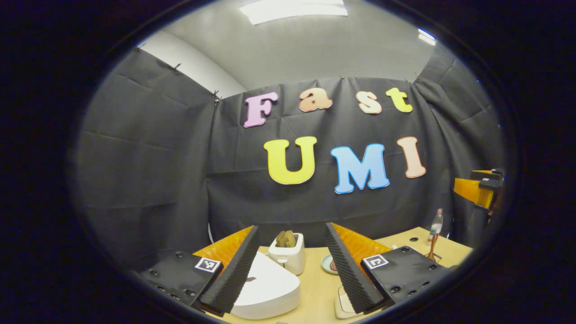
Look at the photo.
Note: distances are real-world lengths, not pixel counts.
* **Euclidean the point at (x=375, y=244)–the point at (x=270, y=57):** 309.1 cm
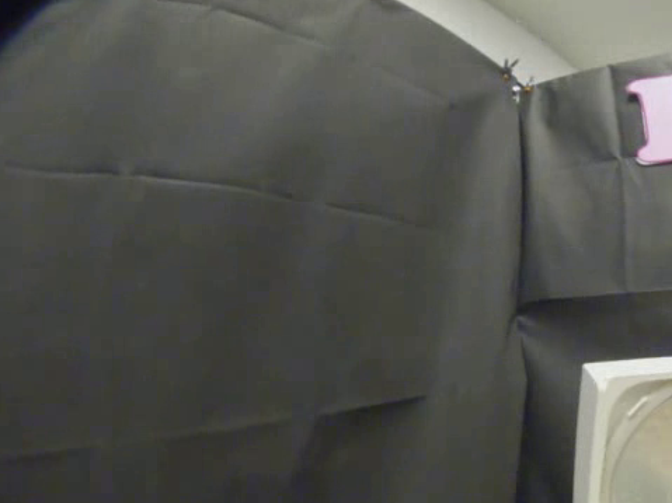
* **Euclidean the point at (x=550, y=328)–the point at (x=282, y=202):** 74.7 cm
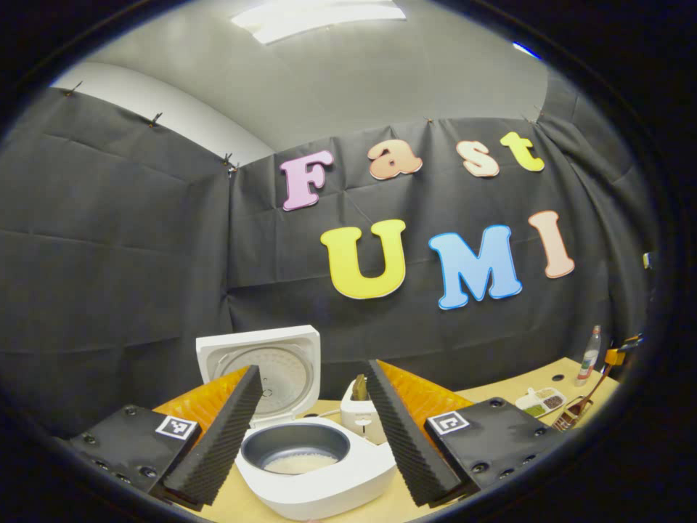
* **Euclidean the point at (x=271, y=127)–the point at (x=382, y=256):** 291.8 cm
